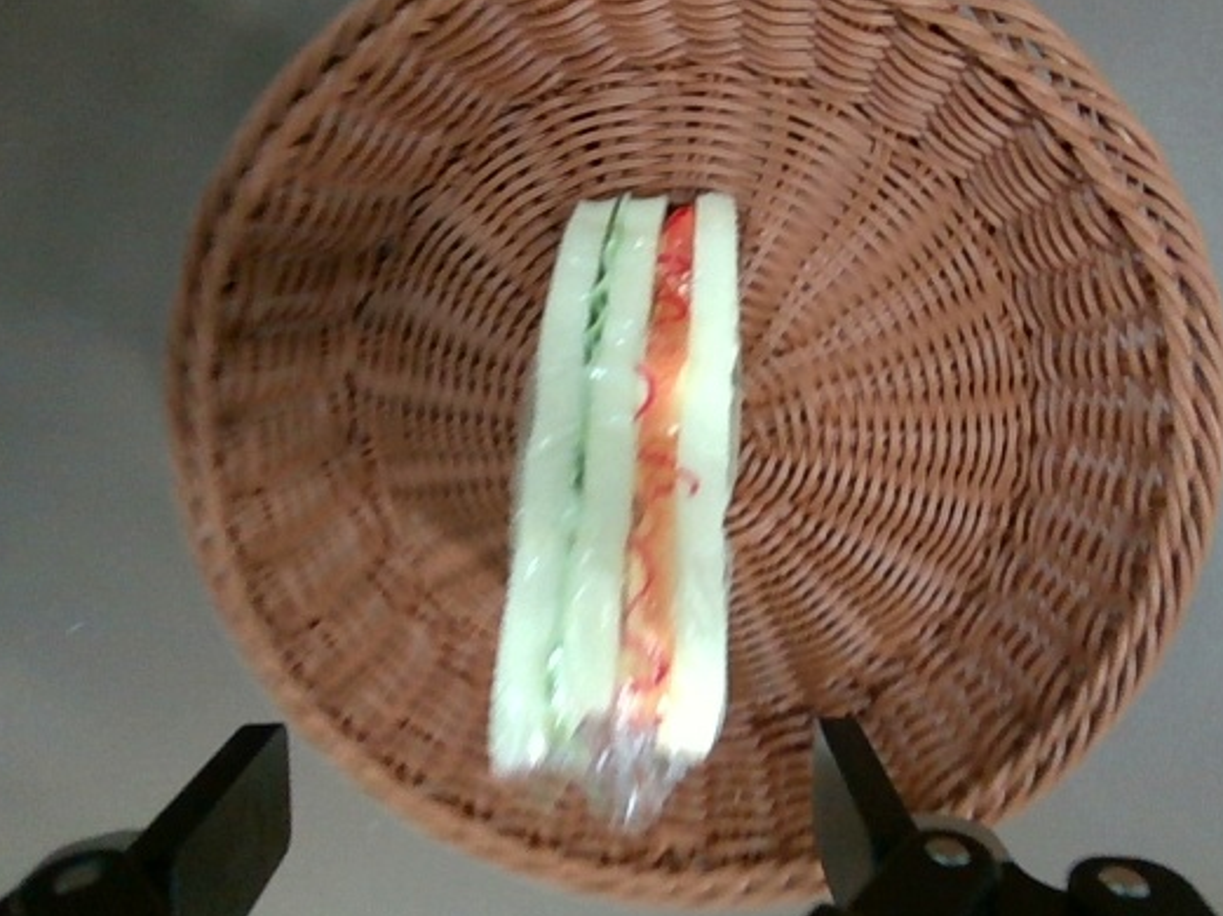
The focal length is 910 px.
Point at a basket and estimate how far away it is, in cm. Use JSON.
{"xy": [982, 391], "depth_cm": 28.2}
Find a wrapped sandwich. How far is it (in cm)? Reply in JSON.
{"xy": [630, 461], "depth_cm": 21.5}
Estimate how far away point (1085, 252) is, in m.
0.25
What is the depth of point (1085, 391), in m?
0.27
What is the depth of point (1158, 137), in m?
0.28
